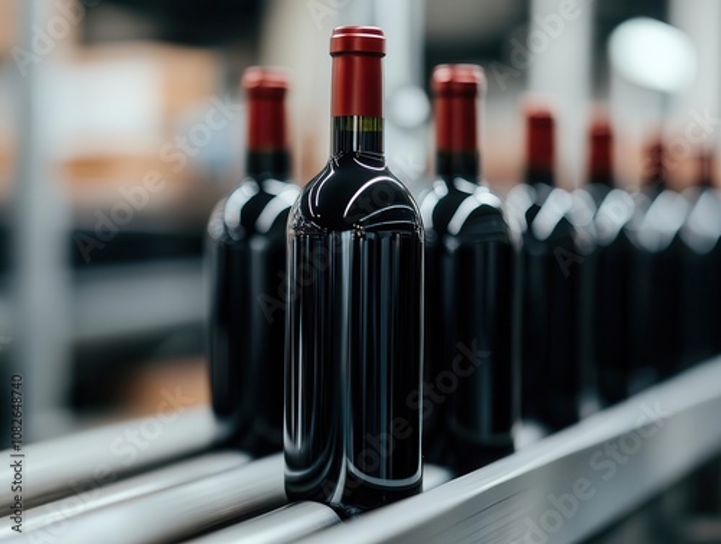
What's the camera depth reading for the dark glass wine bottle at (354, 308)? Estimated at 32.3 inches.
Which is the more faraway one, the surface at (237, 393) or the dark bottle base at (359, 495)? The surface at (237, 393) is further away.
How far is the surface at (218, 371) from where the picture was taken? Close to 38.1 inches.
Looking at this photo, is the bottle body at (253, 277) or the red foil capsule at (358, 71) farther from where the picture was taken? That would be the bottle body.
